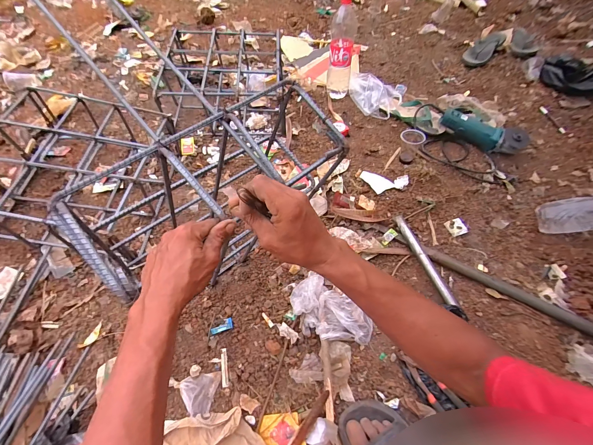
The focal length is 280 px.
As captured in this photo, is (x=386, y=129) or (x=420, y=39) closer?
(x=386, y=129)

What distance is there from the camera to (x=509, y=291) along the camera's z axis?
67.4 cm

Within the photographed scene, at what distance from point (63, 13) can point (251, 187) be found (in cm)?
180.2

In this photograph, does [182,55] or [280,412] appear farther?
[182,55]

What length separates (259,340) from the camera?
2.048 feet

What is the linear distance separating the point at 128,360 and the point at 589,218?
103.9 centimetres

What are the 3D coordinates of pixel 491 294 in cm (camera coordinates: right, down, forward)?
(46.5, 17.1, 66.9)

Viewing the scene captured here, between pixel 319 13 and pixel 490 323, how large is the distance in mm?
1647

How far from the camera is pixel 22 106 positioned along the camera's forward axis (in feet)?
3.405

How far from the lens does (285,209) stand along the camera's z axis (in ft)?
0.942

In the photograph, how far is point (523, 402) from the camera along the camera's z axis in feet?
0.800

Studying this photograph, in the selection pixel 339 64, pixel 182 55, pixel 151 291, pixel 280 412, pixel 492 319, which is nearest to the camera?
pixel 151 291

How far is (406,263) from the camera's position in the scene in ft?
2.319

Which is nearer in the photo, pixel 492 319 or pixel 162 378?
pixel 162 378

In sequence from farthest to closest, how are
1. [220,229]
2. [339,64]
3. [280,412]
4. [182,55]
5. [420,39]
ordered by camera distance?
[420,39], [182,55], [339,64], [280,412], [220,229]

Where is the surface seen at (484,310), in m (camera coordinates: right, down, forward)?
(0.440, 0.205, 0.655)

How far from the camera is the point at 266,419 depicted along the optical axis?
54.2 centimetres

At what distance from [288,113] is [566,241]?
0.940 m

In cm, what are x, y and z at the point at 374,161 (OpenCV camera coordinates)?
(25.7, -20.2, 92.6)

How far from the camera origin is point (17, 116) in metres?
1.016

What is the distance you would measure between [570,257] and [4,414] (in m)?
1.310

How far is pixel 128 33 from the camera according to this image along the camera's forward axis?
1.306 m

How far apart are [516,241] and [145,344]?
0.892 m
